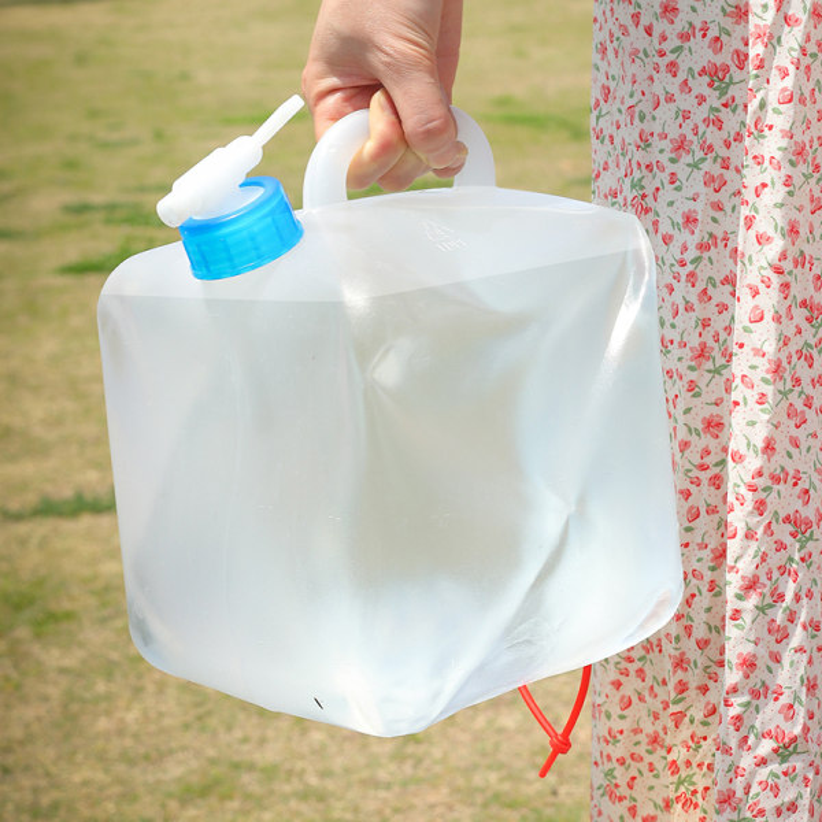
- Would you say the portable water container at x=384, y=436 is wider than 50 centimeters? Answer yes or no.
= No
- Grasp planning: width of the plastic tap nozzle, in cm? Roughly is fine. Just the number.
= 2
- Whats the length of the plastic tap nozzle
Report lengths in cm. Roughly is fine. Just the number.
= 8
